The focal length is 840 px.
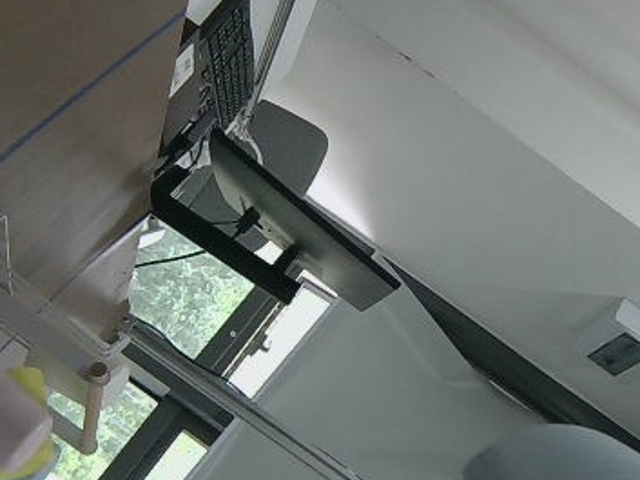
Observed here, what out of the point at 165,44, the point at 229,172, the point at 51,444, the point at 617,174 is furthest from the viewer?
the point at 617,174

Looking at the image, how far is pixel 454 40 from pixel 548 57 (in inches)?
12.19

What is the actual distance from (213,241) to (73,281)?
267mm

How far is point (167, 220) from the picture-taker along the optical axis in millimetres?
1339

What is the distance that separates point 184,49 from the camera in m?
1.028

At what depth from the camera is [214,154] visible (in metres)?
1.169

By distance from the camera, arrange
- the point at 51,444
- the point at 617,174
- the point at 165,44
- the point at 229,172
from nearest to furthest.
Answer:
the point at 51,444, the point at 165,44, the point at 229,172, the point at 617,174

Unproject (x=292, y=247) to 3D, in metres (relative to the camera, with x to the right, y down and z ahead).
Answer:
(-0.042, 0.011, 1.321)

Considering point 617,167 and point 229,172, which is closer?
point 229,172

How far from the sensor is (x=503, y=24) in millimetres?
2568

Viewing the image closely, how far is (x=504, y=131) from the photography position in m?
2.416

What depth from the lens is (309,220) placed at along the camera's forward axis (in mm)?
1094

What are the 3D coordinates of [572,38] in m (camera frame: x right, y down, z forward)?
(0.756, -0.605, 2.484)

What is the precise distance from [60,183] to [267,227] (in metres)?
0.514

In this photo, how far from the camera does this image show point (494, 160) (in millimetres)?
2522

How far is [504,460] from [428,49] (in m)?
2.330

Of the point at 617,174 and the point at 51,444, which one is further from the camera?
the point at 617,174

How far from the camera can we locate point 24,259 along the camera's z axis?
91.0 centimetres

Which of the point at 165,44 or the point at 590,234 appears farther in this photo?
the point at 590,234

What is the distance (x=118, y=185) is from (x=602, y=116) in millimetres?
1881

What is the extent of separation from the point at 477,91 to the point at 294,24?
93.7cm

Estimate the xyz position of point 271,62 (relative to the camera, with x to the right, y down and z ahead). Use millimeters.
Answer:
(-92, -340, 1627)

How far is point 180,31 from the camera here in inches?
34.38
